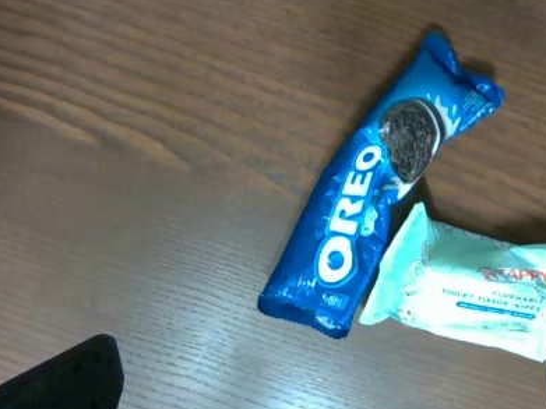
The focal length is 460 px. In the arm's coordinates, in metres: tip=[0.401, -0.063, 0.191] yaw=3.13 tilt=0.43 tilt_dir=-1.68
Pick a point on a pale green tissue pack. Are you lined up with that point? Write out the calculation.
Pale green tissue pack: at (468, 286)
Where the gripper would land: (320, 249)
Gap right in the picture ≈ 0.085 m
Gap up in the picture ≈ -0.019 m
Picture right, in the arm's axes = (cos(yaw), sin(yaw)) = (cos(3.13), sin(3.13)) = (-1.000, 0.012)
Picture up, in the arm's axes = (-sin(yaw), cos(yaw)) = (-0.012, -1.000)
Move = gap right × picture right + gap up × picture up = 0.085 × (-1.000, 0.012) + (-0.019) × (-0.012, -1.000) = (-0.085, 0.020) m
Target = tip + move = (0.401, -0.063) + (-0.085, 0.020) = (0.316, -0.043) m
Length of the move = √((-0.085)² + 0.020²) = 0.087 m
Lined up (within 0.02 m)? 0.087 ≥ 0.02, so no
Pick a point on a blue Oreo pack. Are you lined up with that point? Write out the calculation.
Blue Oreo pack: at (437, 101)
Where the gripper would land: (320, 249)
Gap right in the picture ≈ 0.067 m
Gap up in the picture ≈ 0.088 m
Picture right, in the arm's axes = (cos(yaw), sin(yaw)) = (cos(3.13), sin(3.13)) = (-1.000, 0.012)
Picture up, in the arm's axes = (-sin(yaw), cos(yaw)) = (-0.012, -1.000)
Move = gap right × picture right + gap up × picture up = 0.067 × (-1.000, 0.012) + 0.088 × (-0.012, -1.000) = (-0.068, -0.087) m
Target = tip + move = (0.401, -0.063) + (-0.068, -0.087) = (0.333, -0.150) m
Length of the move = √((-0.068)² + (-0.087)²) = 0.110 m
Lined up (within 0.02 m)? 0.110 ≥ 0.02, so no
